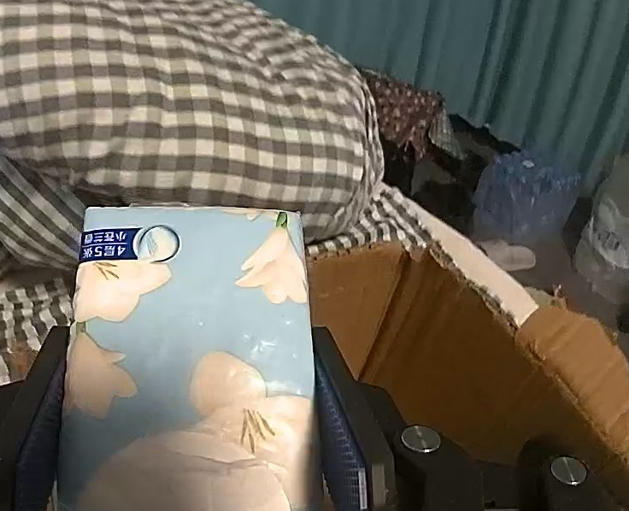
depth margin point (523, 249) over point (562, 431): 141.6 centimetres
depth to point (32, 223): 32.3 centimetres
point (463, 308) z distance from camera: 31.8 centimetres
camera range gap point (514, 95) over point (546, 352): 187.3 centimetres
